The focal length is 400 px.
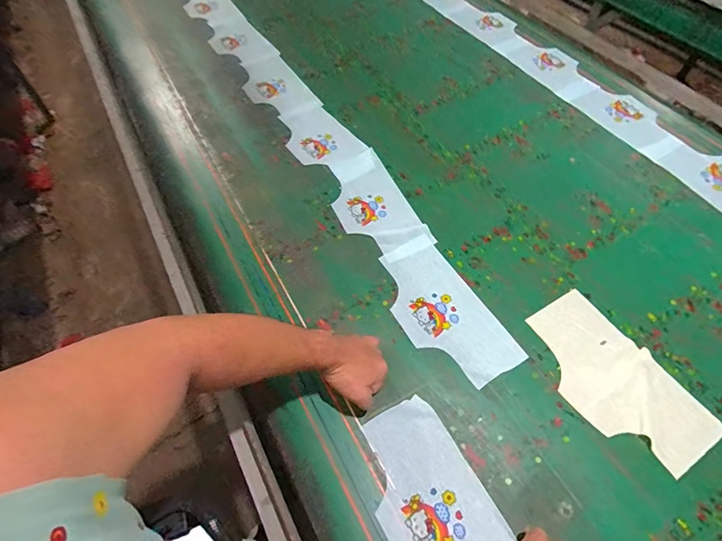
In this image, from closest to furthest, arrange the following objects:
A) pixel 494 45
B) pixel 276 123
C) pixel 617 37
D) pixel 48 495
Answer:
pixel 48 495
pixel 276 123
pixel 494 45
pixel 617 37

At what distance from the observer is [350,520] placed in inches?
22.36

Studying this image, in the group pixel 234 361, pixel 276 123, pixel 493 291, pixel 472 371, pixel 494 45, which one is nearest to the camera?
pixel 234 361

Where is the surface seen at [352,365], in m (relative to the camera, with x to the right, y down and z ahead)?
(-0.013, 0.140, 0.589)

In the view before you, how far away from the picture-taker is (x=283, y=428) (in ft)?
2.056

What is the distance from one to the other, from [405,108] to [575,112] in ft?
1.380

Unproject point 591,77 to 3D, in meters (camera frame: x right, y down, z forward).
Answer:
(0.613, -0.514, 1.069)

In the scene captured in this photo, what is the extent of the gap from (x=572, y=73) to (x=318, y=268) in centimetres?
88.9

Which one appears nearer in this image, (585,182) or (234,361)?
(234,361)

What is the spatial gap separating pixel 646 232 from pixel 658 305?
6.80 inches

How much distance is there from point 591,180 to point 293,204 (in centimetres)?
65.8

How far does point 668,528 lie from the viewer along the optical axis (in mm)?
552

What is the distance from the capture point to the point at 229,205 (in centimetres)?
89.4

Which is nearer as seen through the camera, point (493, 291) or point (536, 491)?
point (536, 491)

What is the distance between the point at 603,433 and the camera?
0.614m

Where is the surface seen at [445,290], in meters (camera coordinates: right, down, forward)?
(0.159, 0.038, 0.754)

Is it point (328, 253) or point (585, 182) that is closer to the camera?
point (328, 253)

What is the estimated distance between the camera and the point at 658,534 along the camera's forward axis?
548 millimetres

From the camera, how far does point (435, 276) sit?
76.7 centimetres

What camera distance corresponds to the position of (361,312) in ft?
2.417

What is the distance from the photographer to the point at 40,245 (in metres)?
1.827

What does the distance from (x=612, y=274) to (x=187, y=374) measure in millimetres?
752

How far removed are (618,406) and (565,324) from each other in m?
0.147
